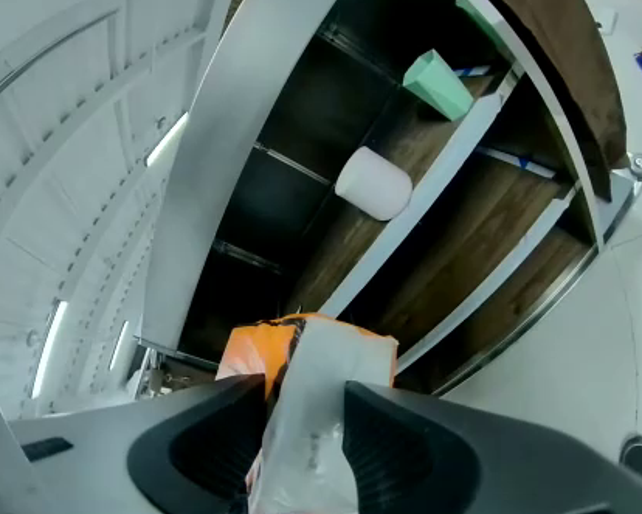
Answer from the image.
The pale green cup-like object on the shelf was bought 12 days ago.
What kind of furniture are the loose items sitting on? They are on a shelving unit with dark wood-look shelves and pale front edges.
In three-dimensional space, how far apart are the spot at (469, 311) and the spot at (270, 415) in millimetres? 550
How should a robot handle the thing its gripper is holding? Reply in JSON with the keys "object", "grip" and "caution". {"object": "orange and white packet", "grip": "gentle but steady, from both sides", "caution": "avoid squeezing hard, as the wrapping could crumple or tear"}
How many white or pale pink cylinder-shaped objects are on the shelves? Just one
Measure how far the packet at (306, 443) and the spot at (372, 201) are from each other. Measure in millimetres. 310
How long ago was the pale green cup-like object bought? 12 days ago
